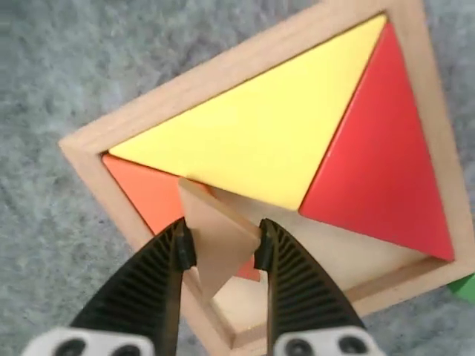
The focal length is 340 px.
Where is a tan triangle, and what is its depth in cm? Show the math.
Position in the image: (214, 214)
Endpoints: (194, 243), (259, 229)
Size in the image = √((259 - 194)² + (243 - 229)²) = 66 px
Actual size ≈ 2.3 cm
Distance = focal length · actual size / size in the image = 340 · 2.3 / 66 = 11.8 cm
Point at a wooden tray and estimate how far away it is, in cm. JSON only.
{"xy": [246, 55], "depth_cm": 10.7}
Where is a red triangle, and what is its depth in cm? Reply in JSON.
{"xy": [378, 170], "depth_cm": 12.5}
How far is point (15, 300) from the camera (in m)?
0.149
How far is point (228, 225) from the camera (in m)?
0.113
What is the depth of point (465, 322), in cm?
17.6
